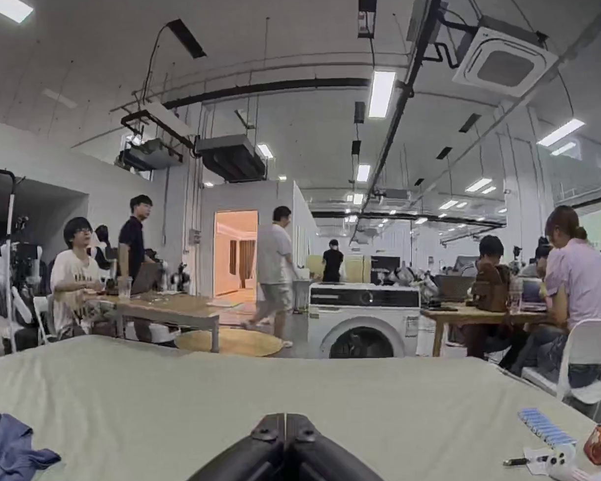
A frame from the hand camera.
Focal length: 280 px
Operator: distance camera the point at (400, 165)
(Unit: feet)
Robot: Approx. 28.1 ft.
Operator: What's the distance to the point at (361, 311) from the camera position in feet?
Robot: Approx. 4.4 ft.
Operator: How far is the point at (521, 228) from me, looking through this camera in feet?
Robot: Approx. 16.8 ft.
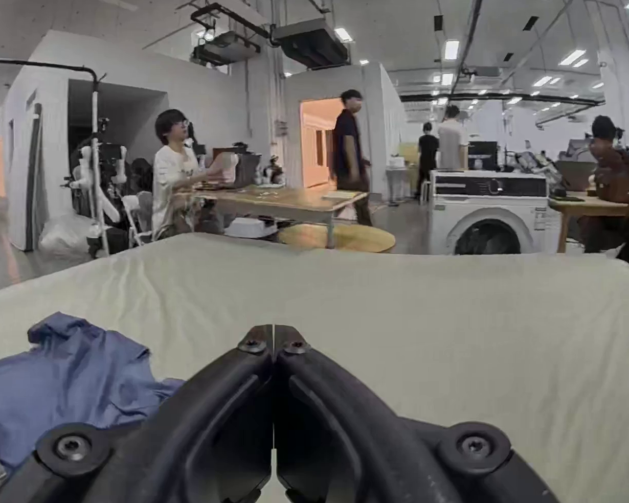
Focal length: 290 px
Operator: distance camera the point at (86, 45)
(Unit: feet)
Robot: Approx. 8.2 ft.
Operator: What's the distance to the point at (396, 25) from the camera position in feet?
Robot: Approx. 20.8 ft.
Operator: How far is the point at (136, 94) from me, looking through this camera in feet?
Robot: Approx. 12.4 ft.
